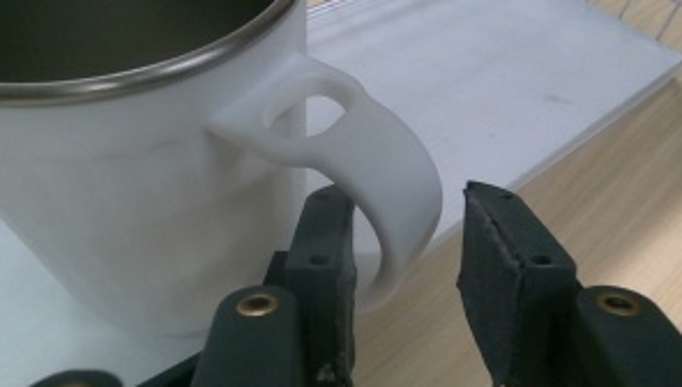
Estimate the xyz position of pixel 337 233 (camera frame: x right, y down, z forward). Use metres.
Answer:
(-0.001, 0.007, 0.086)

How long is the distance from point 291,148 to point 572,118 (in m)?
0.191

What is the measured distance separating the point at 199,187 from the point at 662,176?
0.725ft

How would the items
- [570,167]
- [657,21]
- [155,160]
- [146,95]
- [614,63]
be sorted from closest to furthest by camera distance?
[146,95]
[155,160]
[570,167]
[614,63]
[657,21]

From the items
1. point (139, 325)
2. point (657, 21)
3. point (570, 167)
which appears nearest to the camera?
point (139, 325)

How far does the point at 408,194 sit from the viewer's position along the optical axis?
9.1 cm

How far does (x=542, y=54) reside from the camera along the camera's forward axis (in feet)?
0.868

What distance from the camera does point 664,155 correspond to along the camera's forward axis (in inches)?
9.55

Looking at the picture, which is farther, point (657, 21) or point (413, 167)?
point (657, 21)

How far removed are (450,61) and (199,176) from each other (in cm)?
17.8

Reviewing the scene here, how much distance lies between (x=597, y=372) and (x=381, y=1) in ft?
0.863

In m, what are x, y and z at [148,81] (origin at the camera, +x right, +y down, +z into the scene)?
(-0.030, -0.018, 0.081)

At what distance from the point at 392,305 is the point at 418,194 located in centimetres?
10.2

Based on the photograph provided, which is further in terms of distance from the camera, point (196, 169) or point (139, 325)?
point (139, 325)

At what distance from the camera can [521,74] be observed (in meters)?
0.252

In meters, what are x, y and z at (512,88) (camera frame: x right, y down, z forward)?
(0.085, -0.052, 0.245)

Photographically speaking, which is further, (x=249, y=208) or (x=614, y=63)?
(x=614, y=63)

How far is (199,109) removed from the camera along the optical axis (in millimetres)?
82

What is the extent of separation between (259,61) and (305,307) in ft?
0.139

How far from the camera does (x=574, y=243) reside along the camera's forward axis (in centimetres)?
20.7

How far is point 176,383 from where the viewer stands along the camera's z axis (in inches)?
2.71

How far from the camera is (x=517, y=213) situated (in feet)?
0.304

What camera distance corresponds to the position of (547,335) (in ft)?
0.253
